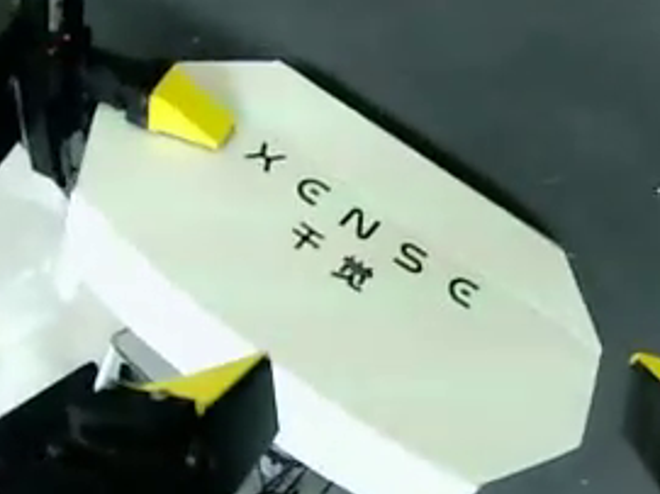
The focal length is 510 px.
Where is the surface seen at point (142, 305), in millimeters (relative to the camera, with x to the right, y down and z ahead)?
(-80, 26, 207)

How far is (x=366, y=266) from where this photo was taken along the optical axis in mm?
219

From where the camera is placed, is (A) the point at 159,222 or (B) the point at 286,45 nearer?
(A) the point at 159,222

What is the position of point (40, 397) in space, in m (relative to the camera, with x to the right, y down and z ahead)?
(-0.919, 0.490, 1.362)

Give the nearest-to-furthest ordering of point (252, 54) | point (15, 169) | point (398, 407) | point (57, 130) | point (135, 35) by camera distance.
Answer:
point (398, 407)
point (57, 130)
point (252, 54)
point (135, 35)
point (15, 169)

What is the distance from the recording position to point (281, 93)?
0.28 metres

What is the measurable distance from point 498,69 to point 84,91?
8.99 inches

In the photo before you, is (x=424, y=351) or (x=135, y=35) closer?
(x=424, y=351)

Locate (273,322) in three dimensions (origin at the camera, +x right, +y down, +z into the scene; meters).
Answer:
(-0.022, 0.029, 0.192)

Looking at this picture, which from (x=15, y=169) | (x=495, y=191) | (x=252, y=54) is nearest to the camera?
(x=495, y=191)

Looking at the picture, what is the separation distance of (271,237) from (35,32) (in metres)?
0.15

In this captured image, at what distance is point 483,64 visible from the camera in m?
0.27

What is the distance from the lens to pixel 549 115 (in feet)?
0.87

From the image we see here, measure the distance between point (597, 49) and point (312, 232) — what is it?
190 millimetres

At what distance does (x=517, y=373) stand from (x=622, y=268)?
0.407ft

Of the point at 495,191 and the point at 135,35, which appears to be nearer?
the point at 495,191

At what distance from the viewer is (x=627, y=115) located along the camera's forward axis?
0.25 metres

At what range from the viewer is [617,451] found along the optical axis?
304mm

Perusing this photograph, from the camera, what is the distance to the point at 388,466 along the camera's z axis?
178 mm

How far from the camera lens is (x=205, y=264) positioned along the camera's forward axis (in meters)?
0.20

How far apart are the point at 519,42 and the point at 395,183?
0.11 m

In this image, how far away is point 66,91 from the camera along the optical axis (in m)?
0.22

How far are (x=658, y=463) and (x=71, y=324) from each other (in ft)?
6.02
